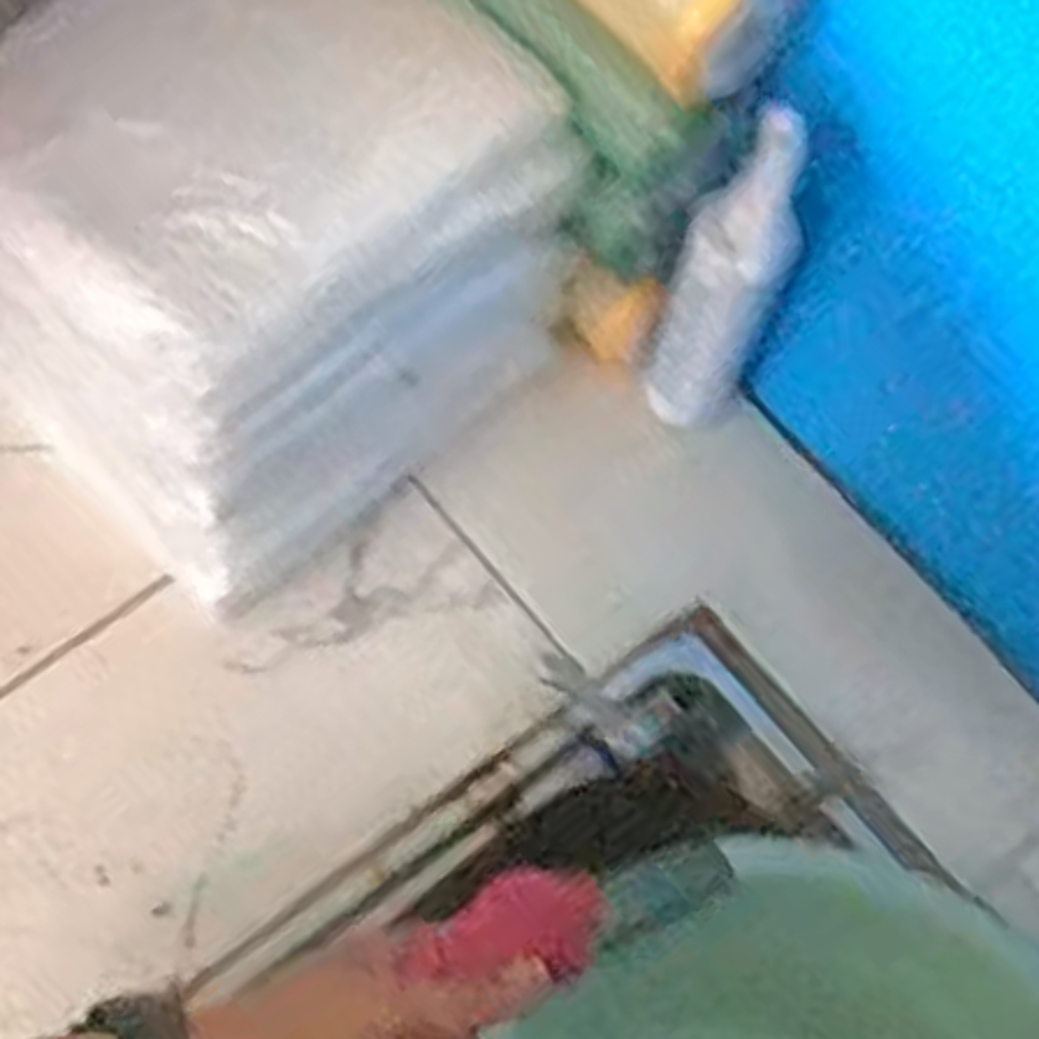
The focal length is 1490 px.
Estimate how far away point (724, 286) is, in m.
0.757
